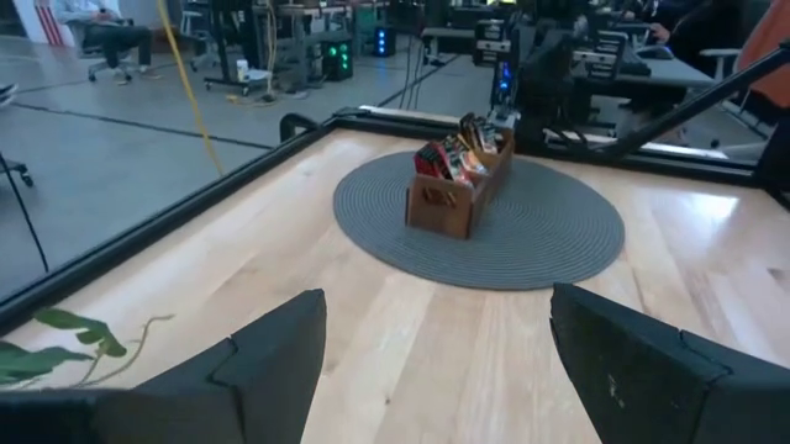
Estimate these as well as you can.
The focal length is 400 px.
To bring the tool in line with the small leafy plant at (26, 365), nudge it left.
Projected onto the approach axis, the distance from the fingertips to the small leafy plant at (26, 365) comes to 0.058 meters.
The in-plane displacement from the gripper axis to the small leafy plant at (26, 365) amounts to 0.188 meters left and 0.072 meters down.
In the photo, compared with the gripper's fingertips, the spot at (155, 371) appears lower.
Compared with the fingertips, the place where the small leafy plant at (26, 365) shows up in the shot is lower.
